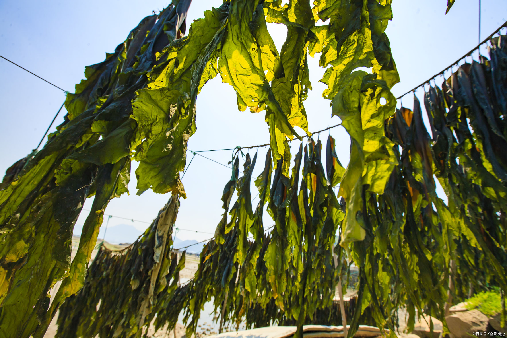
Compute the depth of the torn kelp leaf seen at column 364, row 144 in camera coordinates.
Roughly 82.4 cm from the viewpoint.

